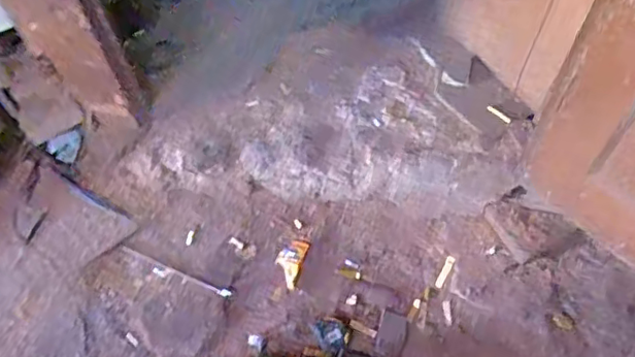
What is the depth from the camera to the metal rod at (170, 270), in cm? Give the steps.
Edges: (121, 250), (230, 296)
Physical span across the line of sight ≈ 26.8 cm
Span in the image = √((230 - 121)² + (296 - 250)²) = 118 px
Focal length ≈ 600 px
Distance = focal length × physical span / span in the image = 600 × 26.8 / 118 = 136.3 cm
